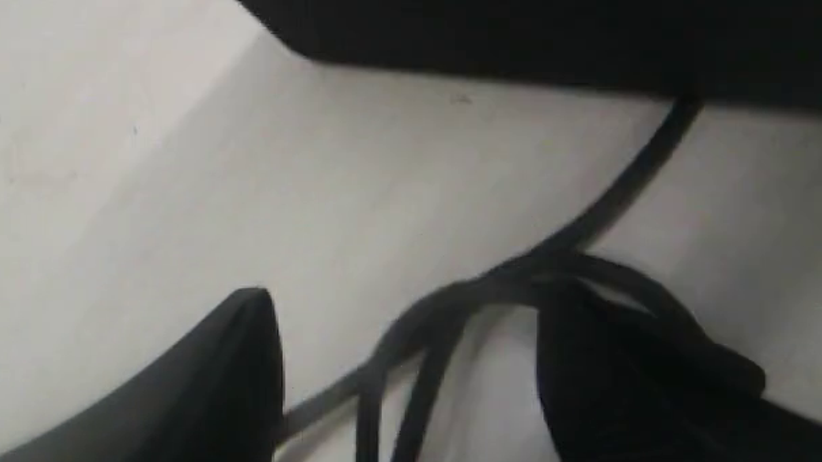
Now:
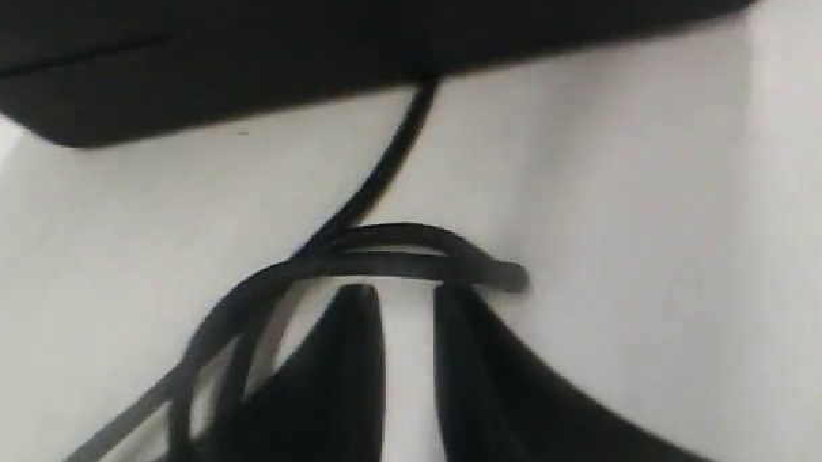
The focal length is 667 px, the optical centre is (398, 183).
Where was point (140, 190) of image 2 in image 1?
[354, 124]
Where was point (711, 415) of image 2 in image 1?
out of view
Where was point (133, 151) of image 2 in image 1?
[359, 81]
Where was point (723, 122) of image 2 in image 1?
out of view
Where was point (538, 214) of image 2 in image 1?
[786, 308]
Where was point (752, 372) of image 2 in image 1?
out of view
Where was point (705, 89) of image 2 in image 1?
out of view
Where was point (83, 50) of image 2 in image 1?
out of view
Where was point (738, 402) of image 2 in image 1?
out of view
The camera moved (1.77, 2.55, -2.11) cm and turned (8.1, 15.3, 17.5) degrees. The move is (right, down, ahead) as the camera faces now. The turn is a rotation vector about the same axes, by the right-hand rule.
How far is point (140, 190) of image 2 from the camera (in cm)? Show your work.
In image 1: (354, 124)
Lens distortion: small
Without the rotation = (354, 124) rotated by (-8.1, -15.3, -17.5) degrees = (168, 262)
Disparity in y = 262 − 190 = 72 px
Pixels from centre = 262 − 183 = 79 px
Depth = (focal length × move down − pixels from centre × move ahead) ÷ disparity = (667 × 2.55 − 79 × (-2.11)) ÷ 72 = (1700.85 − (-166.69)) ÷ 72 = 1867.54 ÷ 72 = 25.9 cm
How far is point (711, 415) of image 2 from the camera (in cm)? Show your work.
In image 1: out of view, so can't triangulate
Depth ≈ 19.1 cm
